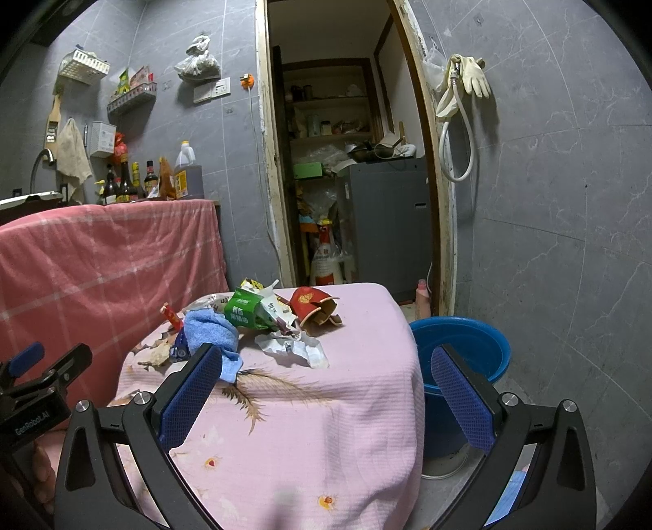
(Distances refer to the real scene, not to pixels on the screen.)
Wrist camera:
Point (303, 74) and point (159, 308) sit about 2.40 m from each other.
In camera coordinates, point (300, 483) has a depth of 0.15 m.
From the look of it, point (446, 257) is 1.03 m from the camera.
